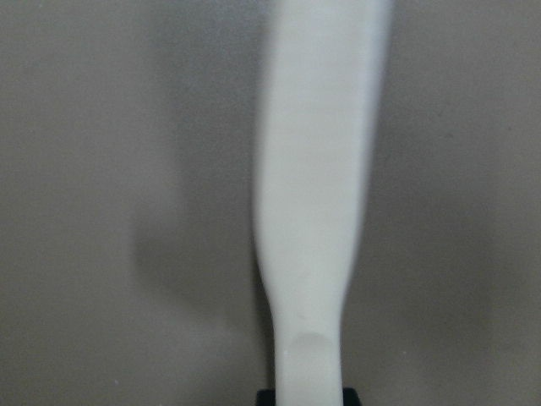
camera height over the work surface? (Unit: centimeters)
19.9 centimeters
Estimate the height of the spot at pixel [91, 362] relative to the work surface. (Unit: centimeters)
0.0 centimeters
